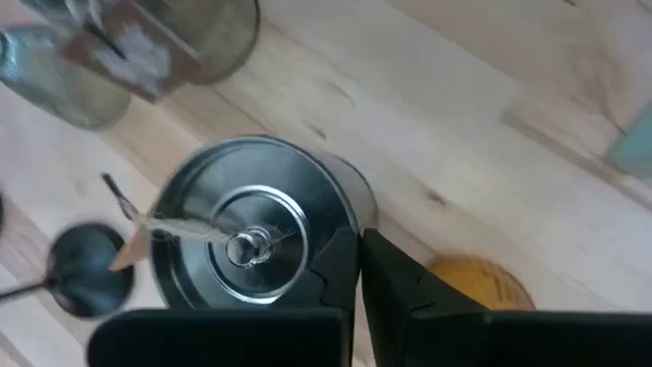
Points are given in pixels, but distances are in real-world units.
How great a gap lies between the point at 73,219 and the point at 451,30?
11.12 inches

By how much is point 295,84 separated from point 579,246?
6.86 inches

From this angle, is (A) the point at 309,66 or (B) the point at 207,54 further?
(A) the point at 309,66

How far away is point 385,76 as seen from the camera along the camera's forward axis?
185 mm

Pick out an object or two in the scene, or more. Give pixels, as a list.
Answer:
- orange label (131, 250)

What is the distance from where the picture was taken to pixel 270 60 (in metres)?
0.201

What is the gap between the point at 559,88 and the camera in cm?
16.4

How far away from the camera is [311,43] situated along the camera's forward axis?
19.5 cm

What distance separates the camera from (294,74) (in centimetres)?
19.8

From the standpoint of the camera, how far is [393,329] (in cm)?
6.7

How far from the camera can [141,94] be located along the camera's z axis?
0.163 metres

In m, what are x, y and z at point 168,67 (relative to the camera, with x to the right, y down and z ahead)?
(-0.076, -0.056, 0.156)

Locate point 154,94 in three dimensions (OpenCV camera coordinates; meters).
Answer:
(-0.088, -0.046, 0.167)

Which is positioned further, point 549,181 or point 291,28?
point 291,28

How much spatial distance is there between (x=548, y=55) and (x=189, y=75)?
0.607 feet

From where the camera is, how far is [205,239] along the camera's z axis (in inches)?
4.91

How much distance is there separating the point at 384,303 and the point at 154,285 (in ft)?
0.672

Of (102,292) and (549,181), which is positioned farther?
(102,292)
